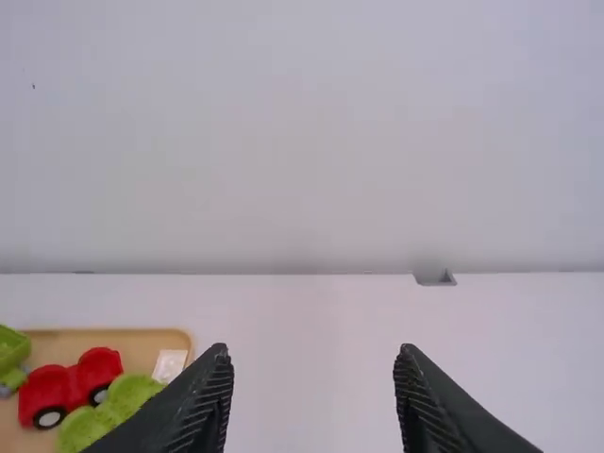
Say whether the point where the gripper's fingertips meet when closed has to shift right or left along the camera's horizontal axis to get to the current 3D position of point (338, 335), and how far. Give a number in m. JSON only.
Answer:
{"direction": "right", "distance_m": 0.037}

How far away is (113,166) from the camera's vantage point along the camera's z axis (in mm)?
512

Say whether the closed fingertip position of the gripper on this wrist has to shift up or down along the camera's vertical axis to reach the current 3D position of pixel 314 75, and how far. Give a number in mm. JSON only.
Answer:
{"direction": "up", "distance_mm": 234}

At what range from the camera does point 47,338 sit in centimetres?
46.3

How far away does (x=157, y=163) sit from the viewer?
0.52 meters

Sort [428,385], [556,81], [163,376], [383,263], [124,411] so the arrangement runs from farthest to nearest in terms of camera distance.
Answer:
1. [383,263]
2. [556,81]
3. [163,376]
4. [124,411]
5. [428,385]

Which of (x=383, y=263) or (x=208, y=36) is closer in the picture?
(x=208, y=36)

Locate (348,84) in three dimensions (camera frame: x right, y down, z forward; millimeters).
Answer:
(51, -192, 485)

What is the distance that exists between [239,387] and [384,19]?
47.4 cm

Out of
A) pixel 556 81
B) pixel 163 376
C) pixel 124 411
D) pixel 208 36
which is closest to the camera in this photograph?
pixel 124 411

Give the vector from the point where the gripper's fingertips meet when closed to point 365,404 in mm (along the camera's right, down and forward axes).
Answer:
(61, 160, 313)

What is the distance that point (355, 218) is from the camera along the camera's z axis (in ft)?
1.92

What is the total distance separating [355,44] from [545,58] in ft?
0.85

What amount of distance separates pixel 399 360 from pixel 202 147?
476 mm

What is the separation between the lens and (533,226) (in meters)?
0.62

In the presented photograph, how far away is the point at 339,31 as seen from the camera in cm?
45.4

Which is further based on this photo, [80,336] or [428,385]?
[80,336]

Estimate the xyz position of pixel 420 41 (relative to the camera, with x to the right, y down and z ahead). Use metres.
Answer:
(0.141, -0.241, 0.467)

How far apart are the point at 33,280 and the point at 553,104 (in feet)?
2.67

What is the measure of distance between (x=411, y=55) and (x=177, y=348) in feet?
1.56

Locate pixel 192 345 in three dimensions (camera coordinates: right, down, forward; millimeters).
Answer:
(-145, 142, 451)

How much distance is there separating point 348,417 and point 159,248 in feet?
1.24

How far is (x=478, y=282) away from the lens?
23.67 inches

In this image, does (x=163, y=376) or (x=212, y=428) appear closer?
(x=212, y=428)

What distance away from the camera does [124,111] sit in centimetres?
47.9

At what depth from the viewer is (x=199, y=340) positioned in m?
0.47

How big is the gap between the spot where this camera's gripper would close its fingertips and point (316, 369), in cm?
37.5
